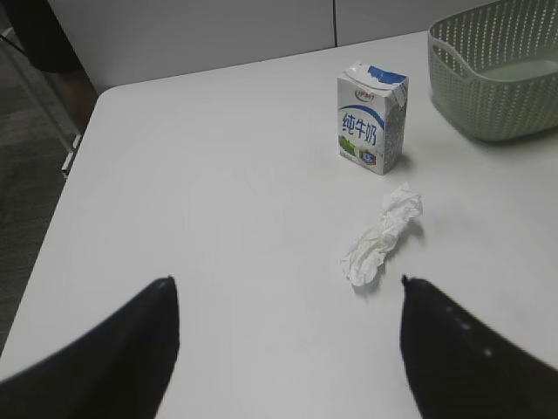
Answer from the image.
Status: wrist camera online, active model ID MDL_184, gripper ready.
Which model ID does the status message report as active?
MDL_184
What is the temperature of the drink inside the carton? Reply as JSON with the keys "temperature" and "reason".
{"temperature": null, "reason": "The photo can't show how warm or cold the drink is."}
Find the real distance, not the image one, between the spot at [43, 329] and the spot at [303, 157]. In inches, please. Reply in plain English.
The segment joining the spot at [43, 329] and the spot at [303, 157] has a length of 12.5 in.
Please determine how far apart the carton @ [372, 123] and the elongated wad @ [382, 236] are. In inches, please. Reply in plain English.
The distance separating the carton @ [372, 123] and the elongated wad @ [382, 236] is roughly 4.5 in.
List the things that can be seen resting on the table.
A milk carton, a crumpled tissue, a basket
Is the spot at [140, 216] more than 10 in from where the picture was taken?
yes
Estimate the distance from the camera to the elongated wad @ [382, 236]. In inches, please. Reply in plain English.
From the viewpoint of this photo, the elongated wad @ [382, 236] is 15.3 in away.
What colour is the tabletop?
White
